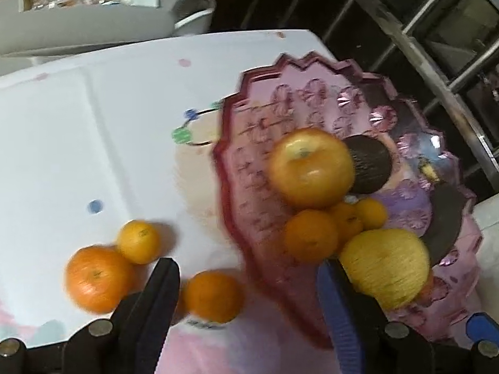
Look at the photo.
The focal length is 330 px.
Question: I need the 3D location of the apple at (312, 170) in the camera's coordinate frame (x right, y down, z forward). What is it in inches?
Answer: [1.9, -0.4, 8.8]

